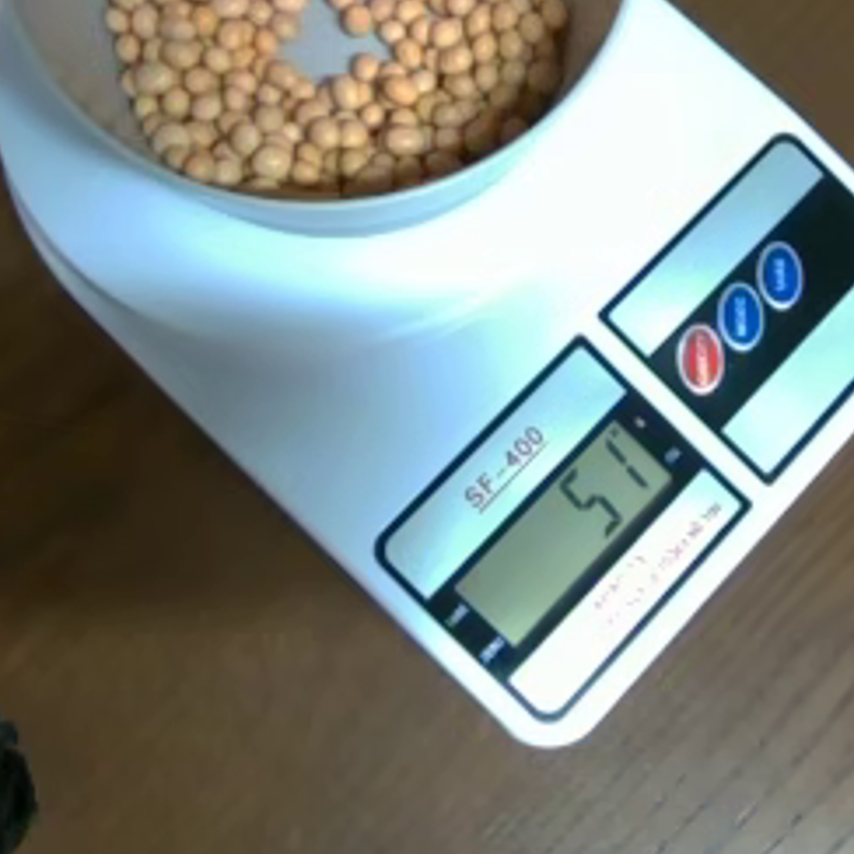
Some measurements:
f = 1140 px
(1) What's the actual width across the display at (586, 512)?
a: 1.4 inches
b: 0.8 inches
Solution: b
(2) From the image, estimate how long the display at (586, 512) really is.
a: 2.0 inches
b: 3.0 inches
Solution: a
